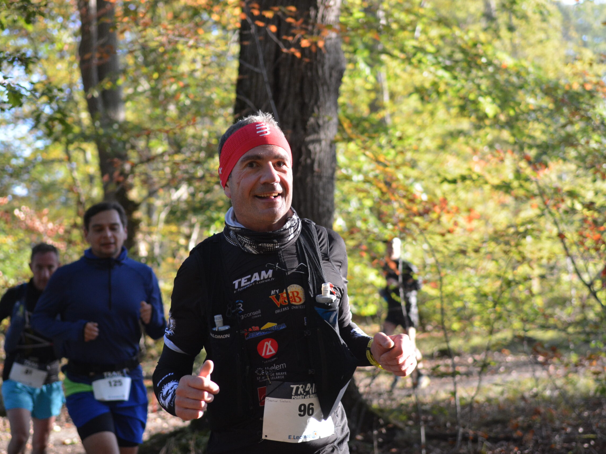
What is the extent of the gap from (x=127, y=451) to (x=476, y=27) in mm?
13973

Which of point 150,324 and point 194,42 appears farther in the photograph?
point 194,42

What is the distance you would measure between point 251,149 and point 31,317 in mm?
2772

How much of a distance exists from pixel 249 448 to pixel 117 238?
2.66 meters

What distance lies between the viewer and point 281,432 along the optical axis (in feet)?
6.51

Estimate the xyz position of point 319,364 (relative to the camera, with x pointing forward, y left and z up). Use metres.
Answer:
(2.04, -0.06, -0.50)

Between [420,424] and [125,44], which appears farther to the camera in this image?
[125,44]

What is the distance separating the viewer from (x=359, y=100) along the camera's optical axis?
600 inches

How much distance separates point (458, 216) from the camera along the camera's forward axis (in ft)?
22.9

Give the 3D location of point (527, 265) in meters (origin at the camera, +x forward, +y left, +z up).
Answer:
(5.67, -2.27, -0.39)

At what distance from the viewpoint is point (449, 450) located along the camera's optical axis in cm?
521

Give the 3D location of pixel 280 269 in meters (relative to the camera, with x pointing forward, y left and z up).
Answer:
(2.11, 0.09, -0.16)

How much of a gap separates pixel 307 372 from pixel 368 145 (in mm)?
4612

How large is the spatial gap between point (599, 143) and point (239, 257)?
15.2ft

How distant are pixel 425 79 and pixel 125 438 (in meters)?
12.2

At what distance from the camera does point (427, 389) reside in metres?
8.45

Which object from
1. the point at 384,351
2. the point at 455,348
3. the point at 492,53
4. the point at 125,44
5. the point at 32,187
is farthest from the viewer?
the point at 32,187

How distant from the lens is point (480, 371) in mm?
4922

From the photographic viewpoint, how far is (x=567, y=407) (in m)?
6.42

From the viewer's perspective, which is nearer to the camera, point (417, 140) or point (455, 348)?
point (417, 140)

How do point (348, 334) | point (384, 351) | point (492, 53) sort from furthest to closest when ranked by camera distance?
1. point (492, 53)
2. point (348, 334)
3. point (384, 351)

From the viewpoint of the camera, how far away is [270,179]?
2127mm

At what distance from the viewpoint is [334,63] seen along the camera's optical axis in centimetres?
504
